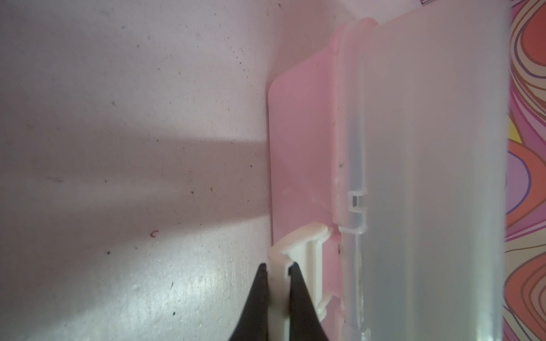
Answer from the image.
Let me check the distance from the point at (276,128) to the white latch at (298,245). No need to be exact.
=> They're about 0.09 metres apart.
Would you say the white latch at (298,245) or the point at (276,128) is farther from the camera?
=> The point at (276,128) is more distant.
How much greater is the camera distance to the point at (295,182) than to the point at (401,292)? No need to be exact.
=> Around 0.05 metres, I think.
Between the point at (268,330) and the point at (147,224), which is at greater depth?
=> That's the point at (147,224).
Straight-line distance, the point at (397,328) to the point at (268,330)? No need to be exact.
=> Just about 0.07 metres.
